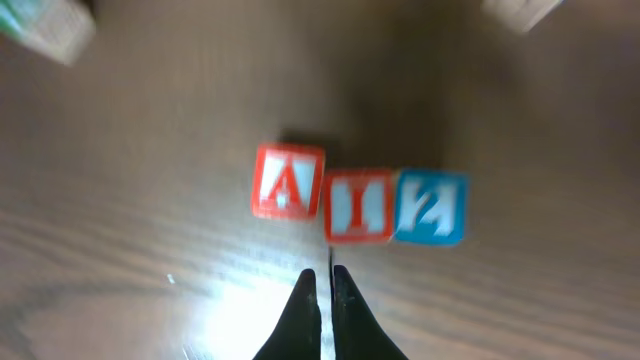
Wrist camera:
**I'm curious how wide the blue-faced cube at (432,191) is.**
3.0 cm

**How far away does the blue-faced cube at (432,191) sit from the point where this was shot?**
14.1 cm

